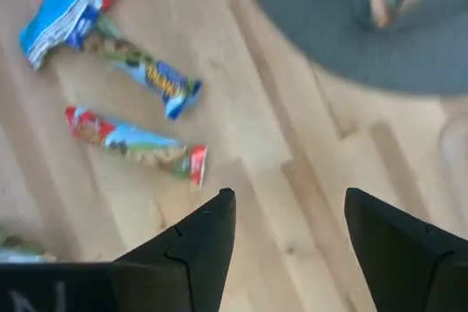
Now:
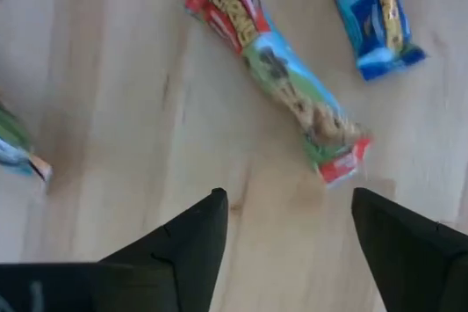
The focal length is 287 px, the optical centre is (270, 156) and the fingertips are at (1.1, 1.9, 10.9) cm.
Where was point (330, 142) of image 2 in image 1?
[174, 164]
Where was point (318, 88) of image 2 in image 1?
[152, 141]
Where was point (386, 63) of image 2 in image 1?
[181, 103]
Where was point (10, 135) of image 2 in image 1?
[31, 251]
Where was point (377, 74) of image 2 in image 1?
[178, 113]
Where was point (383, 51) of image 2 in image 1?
[172, 99]
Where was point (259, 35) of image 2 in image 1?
[105, 138]
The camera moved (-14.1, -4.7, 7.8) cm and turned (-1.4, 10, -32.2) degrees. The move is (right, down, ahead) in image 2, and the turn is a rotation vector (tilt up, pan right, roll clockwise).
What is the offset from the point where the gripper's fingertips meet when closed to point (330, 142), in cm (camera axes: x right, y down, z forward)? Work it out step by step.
Same point in image 1: (174, 164)
Lens distortion: small
With the camera's turn undone = (174, 164) rotated by (1.4, -10, 32.2) degrees = (130, 87)
Shift in x = 130 − 330 = -200 px
Pixels from centre = 130 − 270 = -140 px
Depth = (focal length × move right − pixels from centre × move ahead) / shift = (287 × (-14.1) − (-140) × 7.8) / (-200) = (-4046.7 − (-1092)) / (-200) = -2954.7 / (-200) = 14.8 cm
Right of the camera = (x − centre x) × depth / focal length = (330 − 270) × 14.8 / 287 = 3.1 cm
Down from the camera = (y − centre y) × depth / focal length = (142 − 156) × 14.8 / 287 = -0.7 cm
Offset = (right, down, depth) − fingertips = (3.1, -0.7, 14.8) − (1.1, 1.9, 10.9) = (2.0, -2.6, 3.9) cm
Would closing now pinch that exact spot? no
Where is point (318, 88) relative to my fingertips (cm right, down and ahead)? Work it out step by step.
Same point in image 1: (152, 141)
Lens distortion: small
With the camera's turn undone = (152, 141) rotated by (1.4, -10, 32.2) degrees = (122, 52)
Shift in x = 122 − 318 = -196 px
Pixels from centre = 122 − 270 = -148 px
Depth = (focal length × move right − pixels from centre × move ahead) / shift = (287 × (-14.1) − (-148) × 7.8) / (-196) = (-4046.7 − (-1154.4)) / (-196) = -2892.3 / (-196) = 14.8 cm
Right of the camera = (x − centre x) × depth / focal length = (318 − 270) × 14.8 / 287 = 2.5 cm
Down from the camera = (y − centre y) × depth / focal length = (88 − 156) × 14.8 / 287 = -3.5 cm
Offset = (right, down, depth) − fingertips = (2.5, -3.5, 14.8) − (1.1, 1.9, 10.9) = (1.4, -5.4, 3.9) cm
Would closing now pinch that exact spot? no
